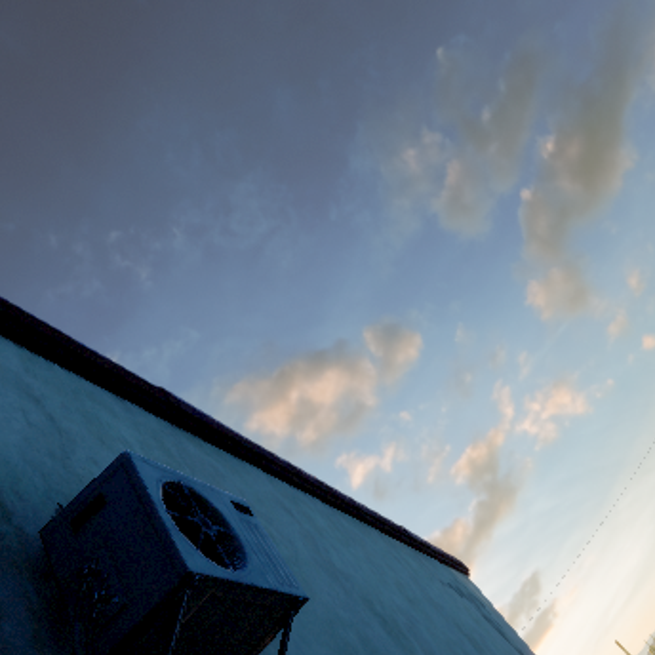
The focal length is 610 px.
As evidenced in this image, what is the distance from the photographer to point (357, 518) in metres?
7.02

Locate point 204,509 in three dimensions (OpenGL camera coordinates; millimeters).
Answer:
(-443, -681, -2524)

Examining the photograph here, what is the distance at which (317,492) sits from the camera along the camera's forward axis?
6195 mm

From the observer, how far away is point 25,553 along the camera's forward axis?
2.25 metres

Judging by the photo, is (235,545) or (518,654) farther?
(518,654)

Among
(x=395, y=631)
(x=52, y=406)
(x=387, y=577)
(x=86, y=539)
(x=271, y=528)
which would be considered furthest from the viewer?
(x=387, y=577)

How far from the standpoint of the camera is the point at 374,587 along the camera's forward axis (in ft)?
17.6

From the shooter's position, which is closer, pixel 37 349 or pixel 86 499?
pixel 86 499

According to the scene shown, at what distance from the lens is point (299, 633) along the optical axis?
3.46 meters

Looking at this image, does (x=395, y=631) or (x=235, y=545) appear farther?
(x=395, y=631)

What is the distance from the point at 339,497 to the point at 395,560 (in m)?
0.97

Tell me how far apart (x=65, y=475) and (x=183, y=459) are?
1.33 metres

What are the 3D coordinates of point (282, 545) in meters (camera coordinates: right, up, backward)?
(-0.25, -1.43, -4.35)

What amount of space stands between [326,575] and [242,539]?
2314mm

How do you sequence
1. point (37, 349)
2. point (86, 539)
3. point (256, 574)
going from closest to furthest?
point (86, 539)
point (256, 574)
point (37, 349)

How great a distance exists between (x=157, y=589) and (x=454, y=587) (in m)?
7.57

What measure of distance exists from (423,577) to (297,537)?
3.31m

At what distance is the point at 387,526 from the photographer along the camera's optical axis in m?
7.80

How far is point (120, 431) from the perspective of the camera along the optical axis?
3693 millimetres

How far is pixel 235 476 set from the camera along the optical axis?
4709 millimetres

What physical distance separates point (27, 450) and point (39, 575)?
0.69 meters

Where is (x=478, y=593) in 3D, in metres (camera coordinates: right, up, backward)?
(2.54, -4.24, -10.18)

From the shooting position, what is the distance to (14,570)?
2.14m
